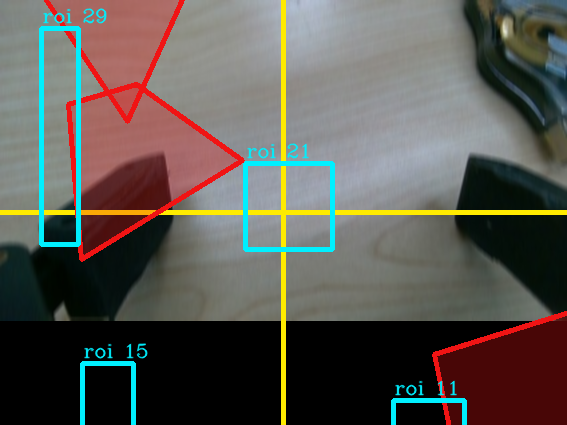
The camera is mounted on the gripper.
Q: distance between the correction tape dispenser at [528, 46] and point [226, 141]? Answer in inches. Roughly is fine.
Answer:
The distance is about 5 inches.
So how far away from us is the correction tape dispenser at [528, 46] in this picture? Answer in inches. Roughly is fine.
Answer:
That's 4 inches.
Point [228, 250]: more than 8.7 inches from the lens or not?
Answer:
No
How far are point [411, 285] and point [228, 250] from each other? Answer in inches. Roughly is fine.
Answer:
Around 2 inches, point to point.
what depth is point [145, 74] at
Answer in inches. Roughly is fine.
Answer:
I'd say 5 inches.
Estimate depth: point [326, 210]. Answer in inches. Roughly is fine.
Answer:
Roughly 4 inches.
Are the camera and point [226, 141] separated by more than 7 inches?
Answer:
No
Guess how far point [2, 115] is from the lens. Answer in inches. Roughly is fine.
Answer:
Around 5 inches.
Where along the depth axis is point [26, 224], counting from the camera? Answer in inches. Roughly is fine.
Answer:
It's about 4 inches away.
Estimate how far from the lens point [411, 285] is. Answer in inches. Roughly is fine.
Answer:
The depth is 3 inches.
